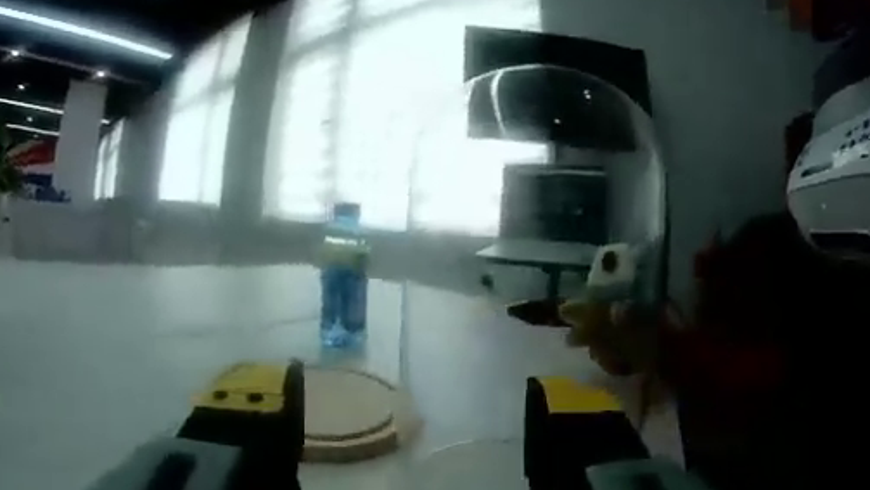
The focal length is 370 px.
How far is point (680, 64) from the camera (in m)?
1.038
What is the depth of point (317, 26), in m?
2.227
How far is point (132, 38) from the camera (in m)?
2.604
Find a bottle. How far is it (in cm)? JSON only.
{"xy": [343, 257], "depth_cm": 50.5}
